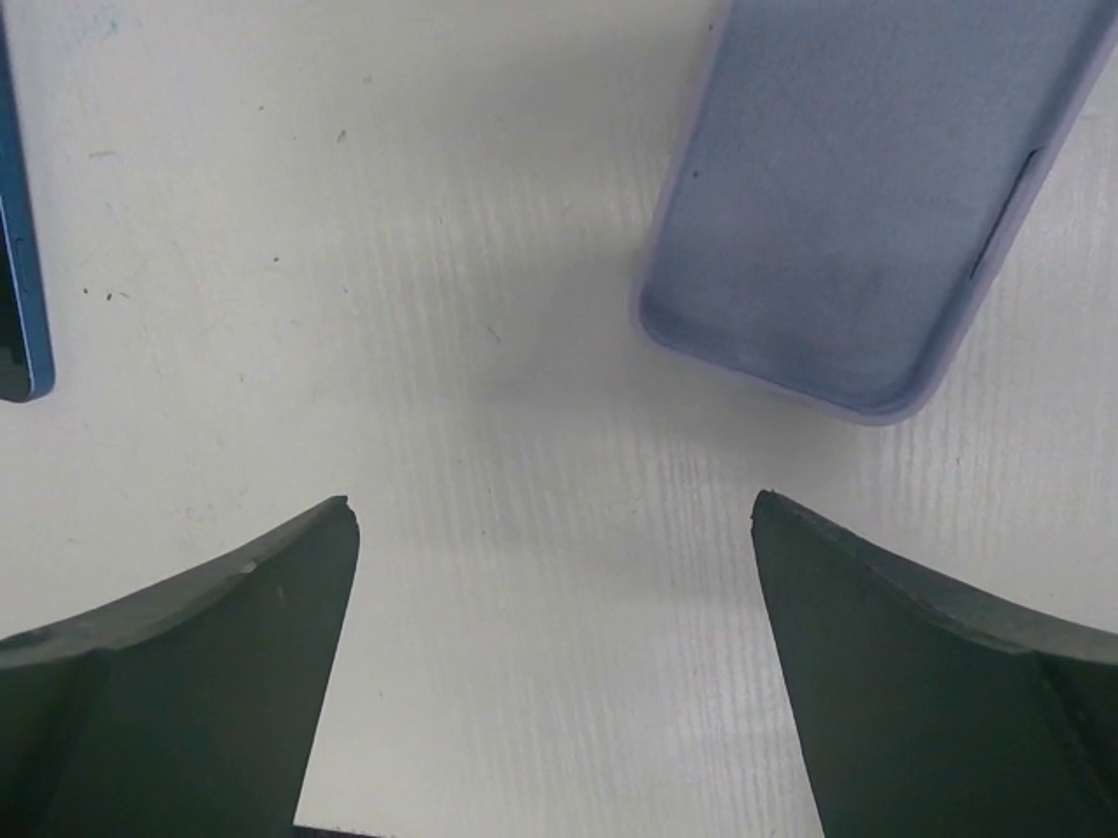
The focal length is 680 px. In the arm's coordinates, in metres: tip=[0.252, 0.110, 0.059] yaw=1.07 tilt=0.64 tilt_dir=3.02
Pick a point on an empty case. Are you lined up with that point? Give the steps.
Empty case: at (858, 192)
Where the gripper would land if it went straight down: (601, 442)
Gap right in the picture ≈ 0.060 m
Gap up in the picture ≈ 0.066 m
Picture right, in the arm's axes = (cos(yaw), sin(yaw)) = (cos(1.07), sin(1.07)) = (0.480, 0.877)
Picture up, in the arm's axes = (-sin(yaw), cos(yaw)) = (-0.877, 0.480)
Move = gap right * picture right + gap up * picture up = 0.060 * (0.480, 0.877) + 0.066 * (-0.877, 0.480) = (-0.029, 0.084) m
Goal = tip + move = (0.252, 0.110) + (-0.029, 0.084) = (0.223, 0.194) m
Distance to move = sqrt((-0.029)^2 + 0.084^2) = 0.089 m
Lined up (within 0.02 m)? 0.089 >= 0.02, so no
